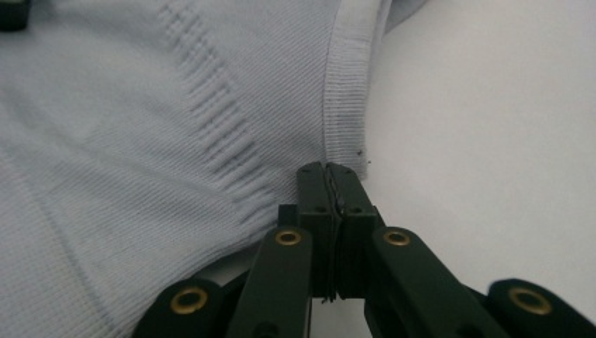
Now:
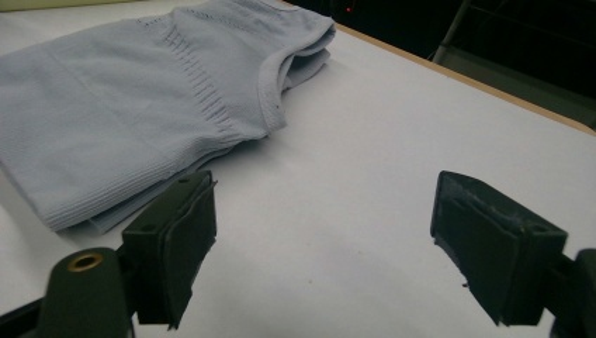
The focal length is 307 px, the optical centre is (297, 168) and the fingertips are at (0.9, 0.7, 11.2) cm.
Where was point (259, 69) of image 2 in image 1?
[329, 41]
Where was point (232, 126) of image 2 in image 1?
[267, 191]
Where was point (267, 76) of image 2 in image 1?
[347, 63]
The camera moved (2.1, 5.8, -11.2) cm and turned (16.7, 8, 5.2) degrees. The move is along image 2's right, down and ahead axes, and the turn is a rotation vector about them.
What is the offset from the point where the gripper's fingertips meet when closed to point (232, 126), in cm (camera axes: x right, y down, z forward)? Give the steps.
In image 1: (267, 191)
Lens distortion: small
Corrected for the turn = (267, 191) rotated by (-16.7, -8, -5.2) degrees = (226, 293)
Shift in y = 293 - 126 = 167 px
Pixels from centre = 293 - 168 = 125 px
Depth = (focal length × move down - pixels from centre × move ahead) / shift = (307 × 5.8 - 125 × (-11.2)) / 167 = (1780.6 - (-1400)) / 167 = 3180.6 / 167 = 19.0 cm
Right of the camera = (x - centre x) × depth / focal length = (232 - 297) × 19.0 / 307 = -4.0 cm
Down from the camera = (y - centre y) × depth / focal length = (126 - 168) × 19.0 / 307 = -2.6 cm
From the fingertips = (right, down, depth) - fingertips = (-4.0, -2.6, 19.0) - (0.9, 0.7, 11.2) = (-4.9, -3.3, 7.8) cm
Between the fingers? no
